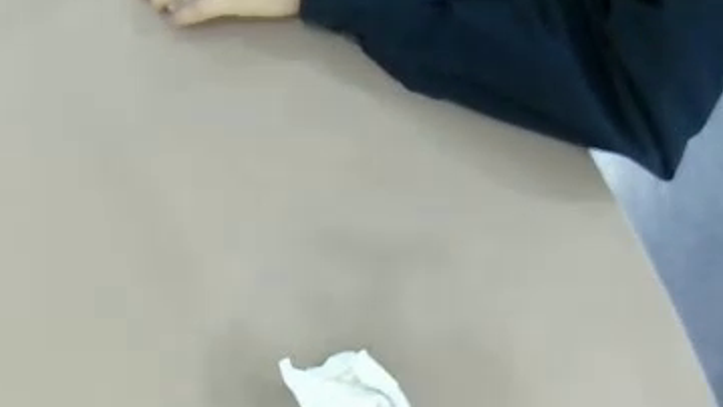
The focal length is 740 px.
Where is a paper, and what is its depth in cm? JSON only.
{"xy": [343, 395], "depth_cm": 46.7}
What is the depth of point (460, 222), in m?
0.485
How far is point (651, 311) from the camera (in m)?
0.469
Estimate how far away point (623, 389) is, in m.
0.470
